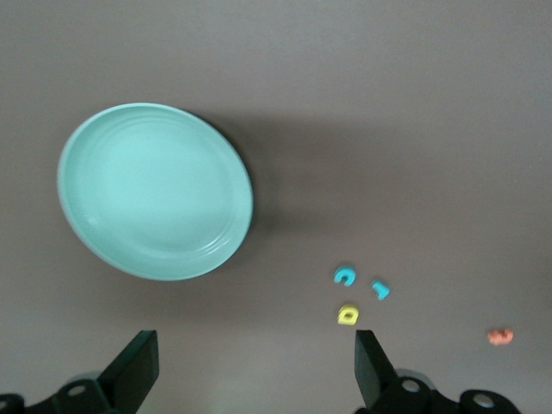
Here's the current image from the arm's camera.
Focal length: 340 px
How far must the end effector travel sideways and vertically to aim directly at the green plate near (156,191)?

Left by 12.4 cm; up by 6.6 cm.

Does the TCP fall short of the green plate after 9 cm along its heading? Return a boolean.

True

